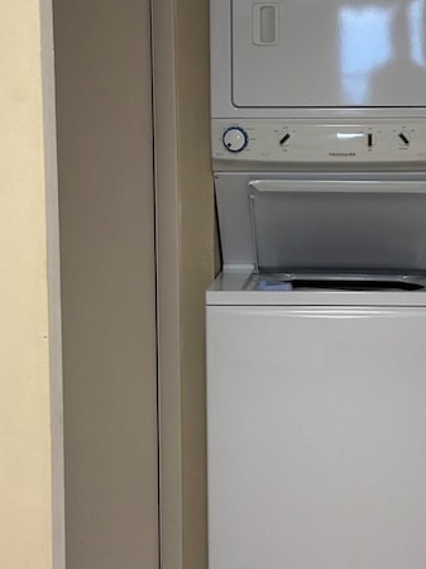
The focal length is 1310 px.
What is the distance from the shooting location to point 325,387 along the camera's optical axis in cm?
337

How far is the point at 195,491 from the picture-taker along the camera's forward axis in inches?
146

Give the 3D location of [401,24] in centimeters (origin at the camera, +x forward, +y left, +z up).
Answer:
(336, -49, 67)

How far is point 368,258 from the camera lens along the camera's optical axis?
3631 millimetres

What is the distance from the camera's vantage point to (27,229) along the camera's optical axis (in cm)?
260

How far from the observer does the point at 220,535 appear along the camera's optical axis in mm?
3462

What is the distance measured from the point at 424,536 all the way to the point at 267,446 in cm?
47

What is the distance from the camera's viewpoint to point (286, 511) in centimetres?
343

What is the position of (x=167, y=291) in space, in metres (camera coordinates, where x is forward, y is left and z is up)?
(3.61, 0.12, -0.02)

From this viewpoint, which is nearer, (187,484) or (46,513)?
(46,513)

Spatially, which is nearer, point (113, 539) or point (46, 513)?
point (46, 513)

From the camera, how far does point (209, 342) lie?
341cm

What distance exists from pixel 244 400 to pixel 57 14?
3.80 feet

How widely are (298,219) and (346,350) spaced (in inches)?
16.5

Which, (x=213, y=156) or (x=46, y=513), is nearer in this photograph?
(x=46, y=513)

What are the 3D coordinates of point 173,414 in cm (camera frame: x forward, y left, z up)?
(365, 11, -36)

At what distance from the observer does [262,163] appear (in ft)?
11.4

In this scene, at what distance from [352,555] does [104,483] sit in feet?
2.43

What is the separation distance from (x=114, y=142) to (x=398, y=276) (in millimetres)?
867

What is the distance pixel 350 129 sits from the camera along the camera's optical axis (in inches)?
134

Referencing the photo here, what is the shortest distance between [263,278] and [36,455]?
114 centimetres
